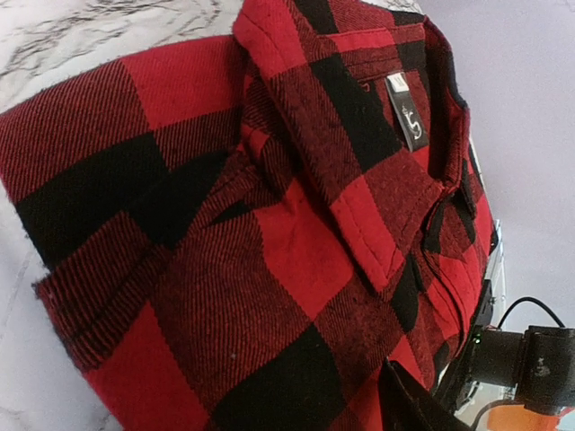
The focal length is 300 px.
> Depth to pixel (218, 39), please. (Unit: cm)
7.9
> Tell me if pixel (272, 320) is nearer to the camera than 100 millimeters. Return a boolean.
True
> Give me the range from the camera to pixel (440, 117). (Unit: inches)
6.1
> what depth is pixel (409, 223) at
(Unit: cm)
11.2
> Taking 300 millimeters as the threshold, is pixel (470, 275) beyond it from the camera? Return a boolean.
False
